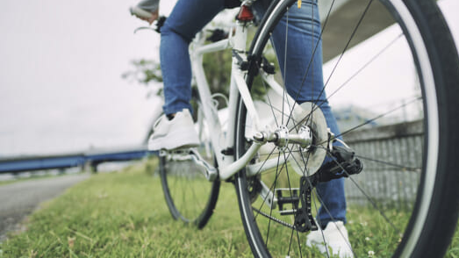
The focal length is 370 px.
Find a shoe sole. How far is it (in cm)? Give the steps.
Location: (175, 139)
Endpoints: (148, 146), (197, 139)
Size in pixels = √((197 - 148)² + (146 - 139)²) = 49 px
Actual size ≈ 20.9 cm
Depth = focal length × actual size / size in pixels = 370 × 20.9 / 49 = 157.8 cm
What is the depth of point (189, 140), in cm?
155.5
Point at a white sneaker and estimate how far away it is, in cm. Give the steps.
Location: (174, 132)
Endpoints: (148, 140), (193, 126)
Size in pixels = √((193 - 148)² + (140 - 126)²) = 47 px
Actual size ≈ 19.9 cm
Depth = focal length × actual size / size in pixels = 370 × 19.9 / 47 = 156.7 cm
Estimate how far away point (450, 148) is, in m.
0.755
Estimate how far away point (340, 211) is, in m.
1.419
